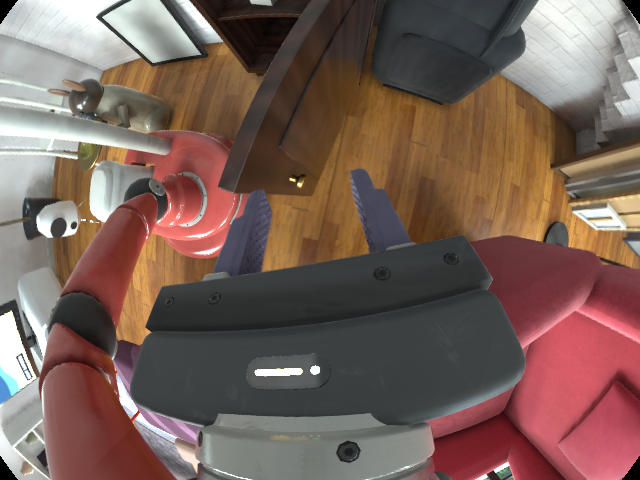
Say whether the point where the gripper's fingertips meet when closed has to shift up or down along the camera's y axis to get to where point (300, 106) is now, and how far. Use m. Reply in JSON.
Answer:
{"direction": "up", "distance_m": 0.117}

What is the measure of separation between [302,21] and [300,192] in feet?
1.270

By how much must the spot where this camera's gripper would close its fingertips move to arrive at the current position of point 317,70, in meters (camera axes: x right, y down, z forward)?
(0.004, -0.163, 0.068)

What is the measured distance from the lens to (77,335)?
123mm

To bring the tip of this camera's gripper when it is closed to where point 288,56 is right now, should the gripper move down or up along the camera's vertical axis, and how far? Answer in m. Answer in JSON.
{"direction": "up", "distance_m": 0.129}

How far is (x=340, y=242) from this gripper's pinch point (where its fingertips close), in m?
0.746

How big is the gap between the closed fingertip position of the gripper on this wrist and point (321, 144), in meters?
0.379

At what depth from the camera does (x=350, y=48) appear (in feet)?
0.984

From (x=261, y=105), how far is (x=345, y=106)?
504 millimetres

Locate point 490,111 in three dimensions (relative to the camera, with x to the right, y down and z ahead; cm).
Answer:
(76.6, -57.7, 73.3)

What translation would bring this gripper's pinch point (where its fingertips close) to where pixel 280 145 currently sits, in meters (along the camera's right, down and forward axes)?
(-0.036, -0.071, 0.087)

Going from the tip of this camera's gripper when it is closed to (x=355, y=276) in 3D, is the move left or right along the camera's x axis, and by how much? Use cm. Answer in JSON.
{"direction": "right", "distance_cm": 1.7}

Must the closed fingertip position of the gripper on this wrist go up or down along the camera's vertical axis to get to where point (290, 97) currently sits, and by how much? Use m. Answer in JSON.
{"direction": "up", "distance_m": 0.111}

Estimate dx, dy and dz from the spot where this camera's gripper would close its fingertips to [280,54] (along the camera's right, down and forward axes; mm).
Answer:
(-28, -133, 9)

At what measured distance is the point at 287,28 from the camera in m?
0.656

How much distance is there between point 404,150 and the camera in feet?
2.649

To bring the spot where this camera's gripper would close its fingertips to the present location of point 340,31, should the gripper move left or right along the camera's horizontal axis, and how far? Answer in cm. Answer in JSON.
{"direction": "right", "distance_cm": 3.3}

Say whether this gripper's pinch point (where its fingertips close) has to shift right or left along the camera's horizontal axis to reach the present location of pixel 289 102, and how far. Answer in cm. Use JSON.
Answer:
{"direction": "left", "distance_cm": 2.4}

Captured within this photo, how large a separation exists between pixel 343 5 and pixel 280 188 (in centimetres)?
27.1

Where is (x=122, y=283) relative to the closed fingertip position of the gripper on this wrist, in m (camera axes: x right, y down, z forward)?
(-0.273, 0.093, 0.093)
